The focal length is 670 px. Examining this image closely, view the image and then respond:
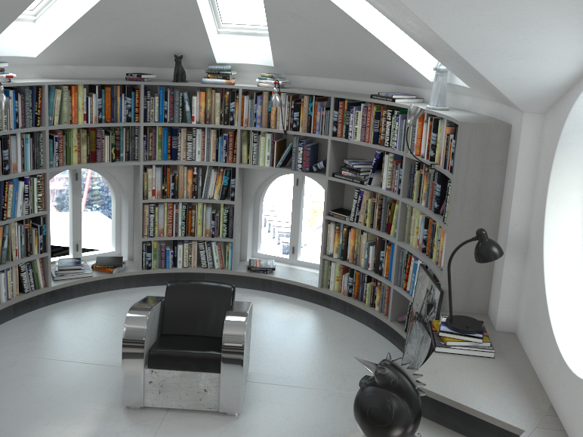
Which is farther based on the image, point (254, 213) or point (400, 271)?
point (254, 213)

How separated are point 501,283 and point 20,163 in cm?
400

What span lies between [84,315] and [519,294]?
12.2 ft

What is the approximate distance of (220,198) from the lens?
6698 mm

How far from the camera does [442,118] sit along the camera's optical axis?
5054mm

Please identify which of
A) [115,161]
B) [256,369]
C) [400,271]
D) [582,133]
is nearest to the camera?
[582,133]

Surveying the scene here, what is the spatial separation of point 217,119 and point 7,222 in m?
2.12

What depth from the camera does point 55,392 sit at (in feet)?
15.8

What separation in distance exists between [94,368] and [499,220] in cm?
319

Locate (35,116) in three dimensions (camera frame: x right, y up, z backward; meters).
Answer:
(-2.21, 0.88, -5.71)

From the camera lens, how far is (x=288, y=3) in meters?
5.36

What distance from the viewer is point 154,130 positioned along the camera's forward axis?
21.2 ft

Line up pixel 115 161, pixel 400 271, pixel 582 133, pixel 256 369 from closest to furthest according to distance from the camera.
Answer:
pixel 582 133, pixel 256 369, pixel 400 271, pixel 115 161

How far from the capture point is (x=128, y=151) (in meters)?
6.40

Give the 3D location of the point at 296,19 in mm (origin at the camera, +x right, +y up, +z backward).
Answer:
(42, 1684, -5559)

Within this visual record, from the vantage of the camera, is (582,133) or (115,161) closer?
(582,133)

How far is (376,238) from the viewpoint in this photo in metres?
6.02

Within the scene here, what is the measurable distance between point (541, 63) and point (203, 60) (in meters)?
3.82

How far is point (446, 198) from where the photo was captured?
4.88m

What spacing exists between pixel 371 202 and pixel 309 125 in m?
0.95

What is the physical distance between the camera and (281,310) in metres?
6.42

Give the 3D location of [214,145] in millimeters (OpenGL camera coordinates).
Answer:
(-767, 726, -6584)
